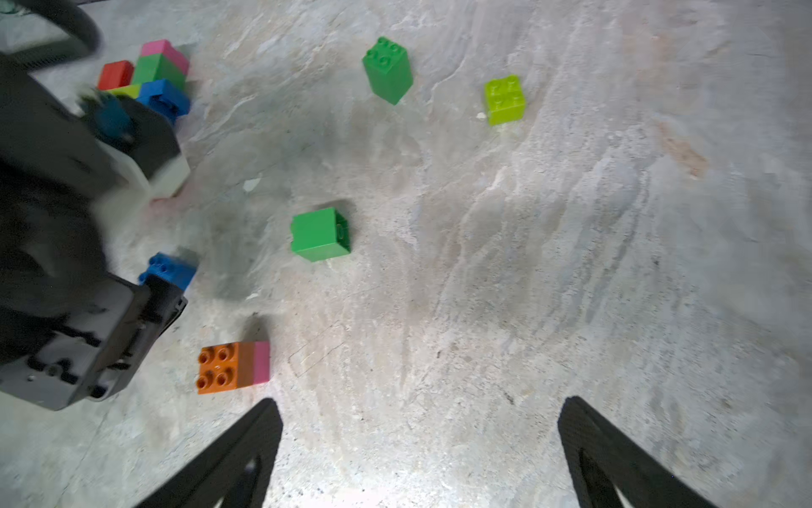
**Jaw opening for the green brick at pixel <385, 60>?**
roughly 0.052 m

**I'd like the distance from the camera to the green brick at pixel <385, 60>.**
roughly 0.272 m

